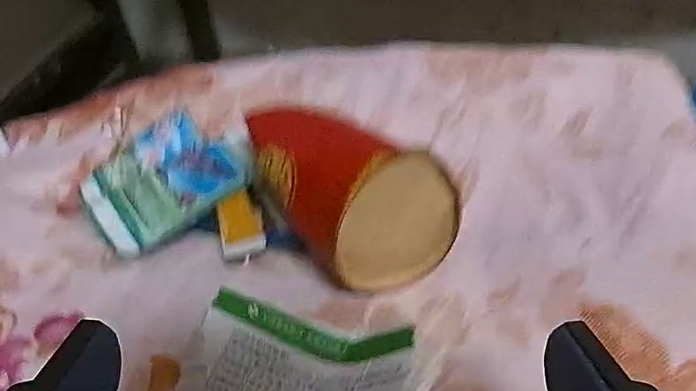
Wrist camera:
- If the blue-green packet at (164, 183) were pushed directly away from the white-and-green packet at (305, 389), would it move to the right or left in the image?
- left
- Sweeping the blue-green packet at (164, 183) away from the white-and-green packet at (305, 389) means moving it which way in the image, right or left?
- left
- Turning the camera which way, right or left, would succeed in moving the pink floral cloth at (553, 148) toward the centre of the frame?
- right
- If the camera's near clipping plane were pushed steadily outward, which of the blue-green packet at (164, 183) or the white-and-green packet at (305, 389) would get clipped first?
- the white-and-green packet
